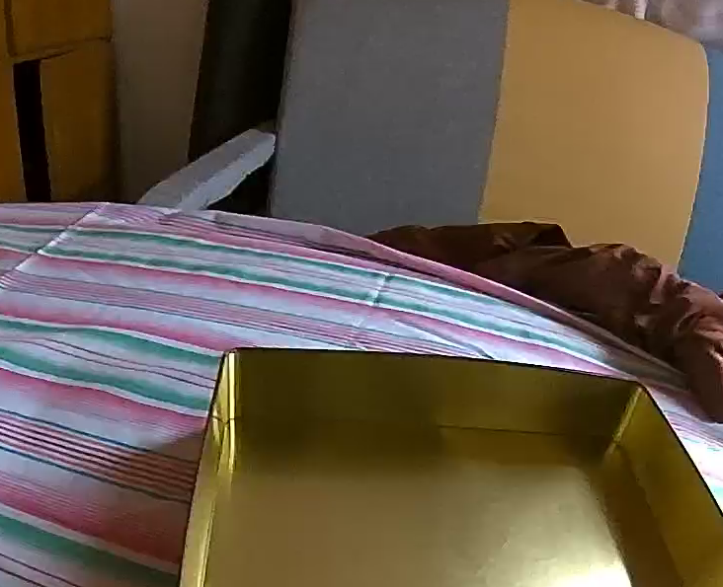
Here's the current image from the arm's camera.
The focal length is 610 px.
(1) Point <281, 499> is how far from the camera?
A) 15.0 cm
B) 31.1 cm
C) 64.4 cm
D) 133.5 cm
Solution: B
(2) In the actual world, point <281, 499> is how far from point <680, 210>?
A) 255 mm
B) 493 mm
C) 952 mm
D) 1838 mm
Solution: C
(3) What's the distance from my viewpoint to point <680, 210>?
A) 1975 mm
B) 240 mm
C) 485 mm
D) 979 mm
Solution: D
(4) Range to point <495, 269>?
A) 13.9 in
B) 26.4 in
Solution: B
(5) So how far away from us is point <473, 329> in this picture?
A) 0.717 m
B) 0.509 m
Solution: B
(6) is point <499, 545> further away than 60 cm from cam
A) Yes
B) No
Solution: B
